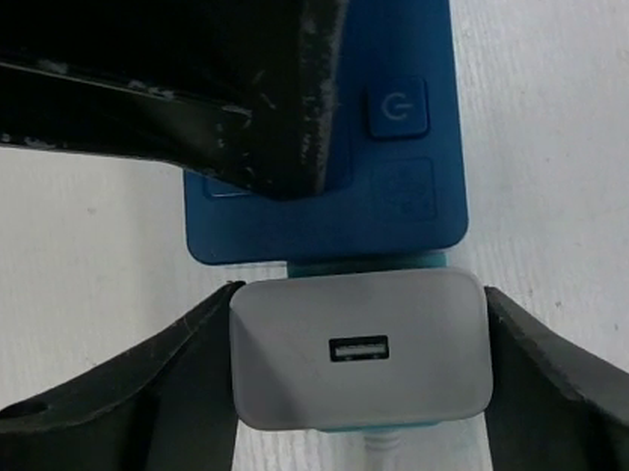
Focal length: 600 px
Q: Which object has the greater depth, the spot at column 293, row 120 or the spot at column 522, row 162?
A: the spot at column 522, row 162
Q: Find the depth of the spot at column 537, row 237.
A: 0.199 m
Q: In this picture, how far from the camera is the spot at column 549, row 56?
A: 0.201 m
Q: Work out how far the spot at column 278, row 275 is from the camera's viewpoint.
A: 0.213 m
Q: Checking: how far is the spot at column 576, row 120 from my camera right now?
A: 0.199 m
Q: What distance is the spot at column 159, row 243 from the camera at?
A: 0.220 m
